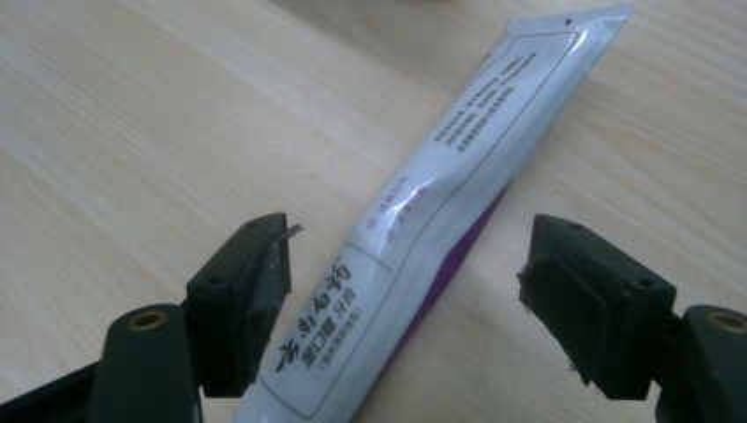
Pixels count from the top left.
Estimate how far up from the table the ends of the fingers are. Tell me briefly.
The fingertips are 2.8 centimetres off the table.
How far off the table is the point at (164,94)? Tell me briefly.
Relative to the table, the height of the point at (164,94) is 0.0 centimetres.
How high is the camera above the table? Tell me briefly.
The camera is 13.8 centimetres above the table.
